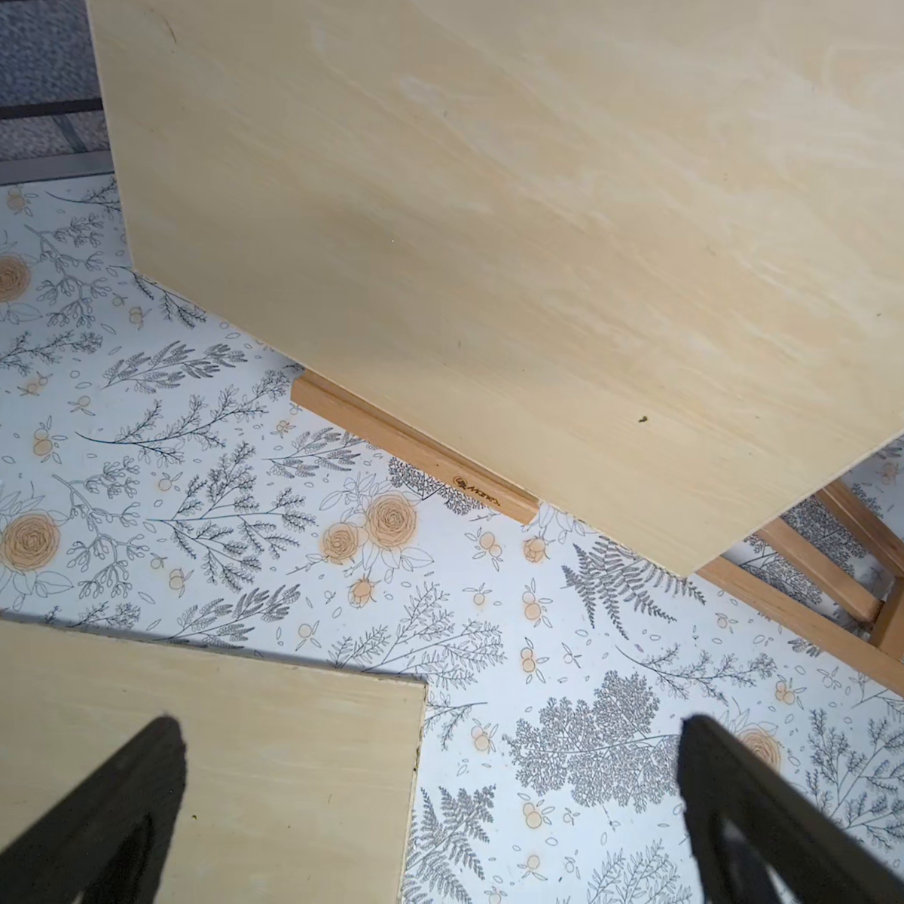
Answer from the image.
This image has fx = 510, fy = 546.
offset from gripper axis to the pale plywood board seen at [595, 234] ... right by 7.8cm, up by 6.5cm
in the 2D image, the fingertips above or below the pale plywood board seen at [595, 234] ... below
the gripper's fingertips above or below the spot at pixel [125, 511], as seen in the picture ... below
